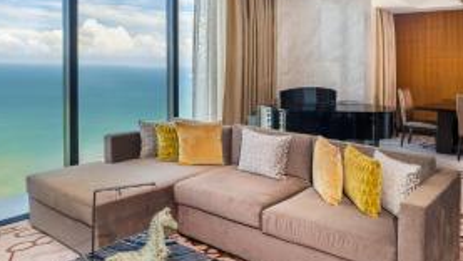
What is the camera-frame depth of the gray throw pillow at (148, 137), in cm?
398.8
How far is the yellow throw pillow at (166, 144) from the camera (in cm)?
390.0
